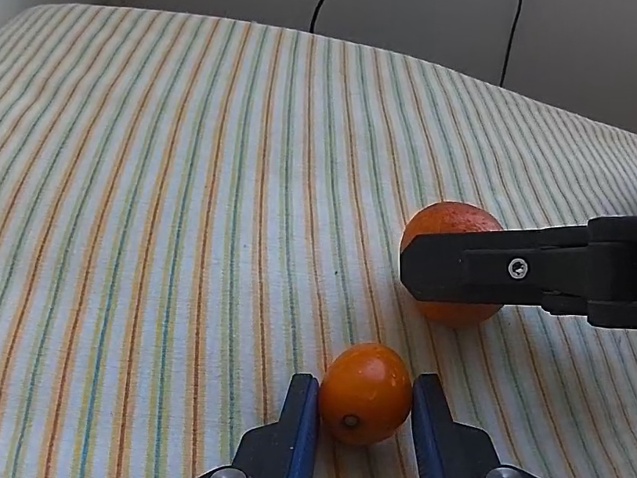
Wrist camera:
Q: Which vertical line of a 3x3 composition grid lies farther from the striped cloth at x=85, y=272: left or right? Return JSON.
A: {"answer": "right"}
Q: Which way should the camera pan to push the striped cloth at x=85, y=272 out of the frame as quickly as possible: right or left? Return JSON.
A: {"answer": "right"}
